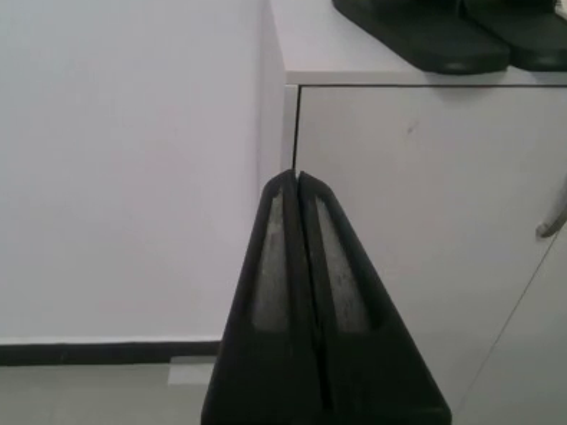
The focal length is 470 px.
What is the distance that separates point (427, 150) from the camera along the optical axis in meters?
0.327

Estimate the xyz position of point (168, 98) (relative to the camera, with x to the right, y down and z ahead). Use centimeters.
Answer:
(-14.0, -13.8, 56.0)

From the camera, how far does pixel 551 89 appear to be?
31.1cm

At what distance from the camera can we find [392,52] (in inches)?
12.21

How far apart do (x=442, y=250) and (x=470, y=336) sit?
14.2cm

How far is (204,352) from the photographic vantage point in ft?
2.872

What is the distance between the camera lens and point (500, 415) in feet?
2.014

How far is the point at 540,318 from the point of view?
0.477 metres

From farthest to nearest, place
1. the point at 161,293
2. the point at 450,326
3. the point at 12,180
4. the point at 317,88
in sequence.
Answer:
the point at 161,293 > the point at 12,180 > the point at 450,326 > the point at 317,88

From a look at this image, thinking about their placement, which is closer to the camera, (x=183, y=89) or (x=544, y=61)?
(x=544, y=61)

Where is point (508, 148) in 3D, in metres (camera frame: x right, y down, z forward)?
(0.157, -0.045, 0.336)

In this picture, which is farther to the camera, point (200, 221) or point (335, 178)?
point (200, 221)

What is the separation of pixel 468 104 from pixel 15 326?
0.812 meters

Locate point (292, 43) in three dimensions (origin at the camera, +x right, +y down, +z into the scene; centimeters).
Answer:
(0.5, -11.2, 31.2)

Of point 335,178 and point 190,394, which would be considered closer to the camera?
point 335,178

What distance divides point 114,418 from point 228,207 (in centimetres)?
45.1

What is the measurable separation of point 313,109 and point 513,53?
13.1 centimetres

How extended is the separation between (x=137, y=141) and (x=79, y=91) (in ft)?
0.296

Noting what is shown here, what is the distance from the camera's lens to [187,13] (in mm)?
507

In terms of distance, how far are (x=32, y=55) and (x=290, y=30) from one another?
348mm

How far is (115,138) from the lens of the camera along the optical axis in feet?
1.930

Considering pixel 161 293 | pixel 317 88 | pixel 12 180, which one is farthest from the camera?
pixel 161 293

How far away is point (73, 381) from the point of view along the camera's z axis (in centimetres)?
84.6
